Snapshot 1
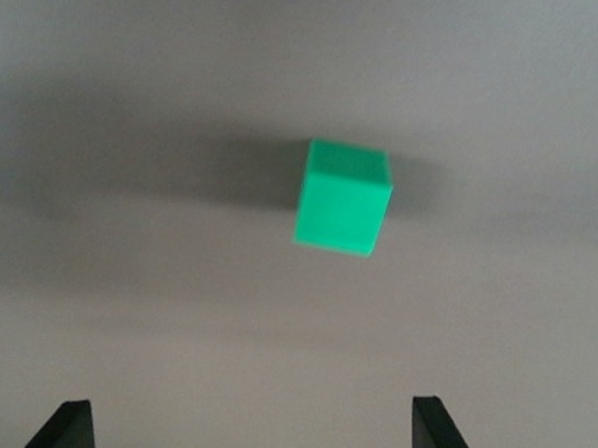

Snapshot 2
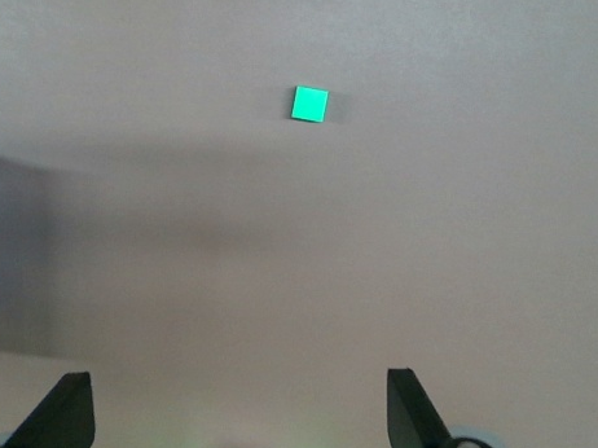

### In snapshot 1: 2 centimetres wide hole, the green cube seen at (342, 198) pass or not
no

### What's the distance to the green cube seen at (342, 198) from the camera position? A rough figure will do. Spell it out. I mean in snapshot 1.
twenty-three centimetres

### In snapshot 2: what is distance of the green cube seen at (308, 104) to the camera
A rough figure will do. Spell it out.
fifty-six centimetres

